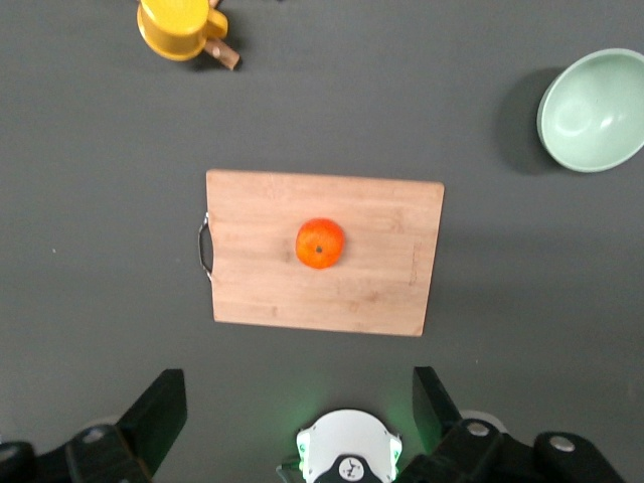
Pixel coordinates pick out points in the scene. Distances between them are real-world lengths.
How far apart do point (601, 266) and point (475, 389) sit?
273 mm

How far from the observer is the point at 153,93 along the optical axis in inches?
20.70

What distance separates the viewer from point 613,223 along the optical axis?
21.55 inches

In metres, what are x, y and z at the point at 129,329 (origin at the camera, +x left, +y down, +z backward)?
(0.327, 0.140, -0.647)

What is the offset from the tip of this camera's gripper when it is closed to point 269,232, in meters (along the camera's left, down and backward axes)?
(0.071, -0.081, -0.404)

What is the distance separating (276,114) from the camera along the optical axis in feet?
1.726

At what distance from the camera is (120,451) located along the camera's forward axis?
3.80 inches

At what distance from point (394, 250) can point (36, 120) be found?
21.26 inches

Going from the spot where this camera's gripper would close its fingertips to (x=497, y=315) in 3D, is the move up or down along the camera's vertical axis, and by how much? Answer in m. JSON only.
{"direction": "down", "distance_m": 0.046}

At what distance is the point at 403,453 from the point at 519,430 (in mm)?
206

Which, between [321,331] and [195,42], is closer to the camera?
[195,42]

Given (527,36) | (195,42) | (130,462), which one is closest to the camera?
(130,462)

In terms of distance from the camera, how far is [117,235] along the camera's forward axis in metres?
0.595

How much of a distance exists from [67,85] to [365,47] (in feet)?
1.333

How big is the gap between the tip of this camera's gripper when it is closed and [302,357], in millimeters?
497

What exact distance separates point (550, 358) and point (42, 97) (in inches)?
33.52

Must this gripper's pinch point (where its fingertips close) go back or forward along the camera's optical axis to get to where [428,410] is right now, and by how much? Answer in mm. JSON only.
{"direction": "back", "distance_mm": 37}

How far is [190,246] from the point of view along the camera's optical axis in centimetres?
59.4

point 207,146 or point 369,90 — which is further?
point 207,146

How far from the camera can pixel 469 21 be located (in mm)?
478

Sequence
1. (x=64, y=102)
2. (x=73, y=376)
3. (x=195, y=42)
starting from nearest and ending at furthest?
(x=195, y=42)
(x=64, y=102)
(x=73, y=376)

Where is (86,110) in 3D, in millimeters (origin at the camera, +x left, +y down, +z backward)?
(332, -189, -537)

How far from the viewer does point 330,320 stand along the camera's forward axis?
60.8 cm

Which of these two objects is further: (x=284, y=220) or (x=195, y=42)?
(x=284, y=220)

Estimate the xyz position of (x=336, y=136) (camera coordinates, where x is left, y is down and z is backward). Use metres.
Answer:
(-0.016, -0.149, -0.531)

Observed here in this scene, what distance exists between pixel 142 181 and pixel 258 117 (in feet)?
0.645

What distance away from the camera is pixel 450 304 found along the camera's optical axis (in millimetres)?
600
